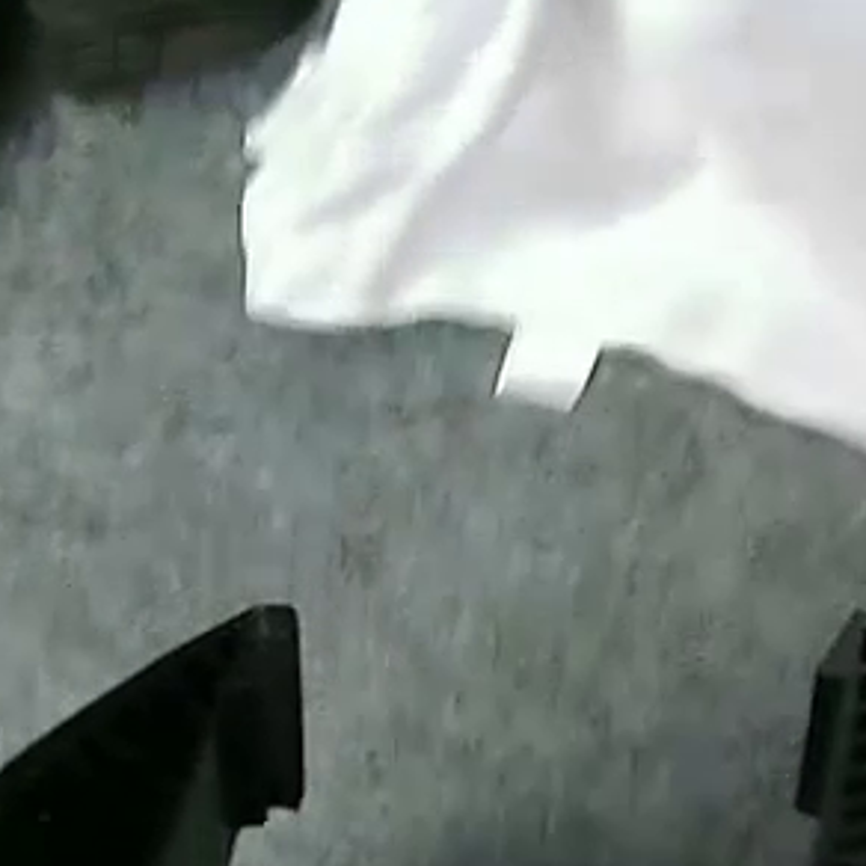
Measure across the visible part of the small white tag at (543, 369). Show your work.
Actual size ≈ 1.6 cm
Opposite edges: (502, 359), (588, 380)
Size in pixels = √((588 − 502)² + (380 − 359)²) = 89 px
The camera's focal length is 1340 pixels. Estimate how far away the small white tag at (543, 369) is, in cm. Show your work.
Distance = focal length × actual size / size in pixels = 1340 × 1.6 / 89 = 24.1 cm
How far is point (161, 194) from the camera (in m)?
0.224
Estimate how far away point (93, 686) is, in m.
0.257
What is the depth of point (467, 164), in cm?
22.2
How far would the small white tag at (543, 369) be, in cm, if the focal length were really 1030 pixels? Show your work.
Distance = focal length × actual size / size in pixels = 1030 × 1.6 / 89 = 18.5 cm
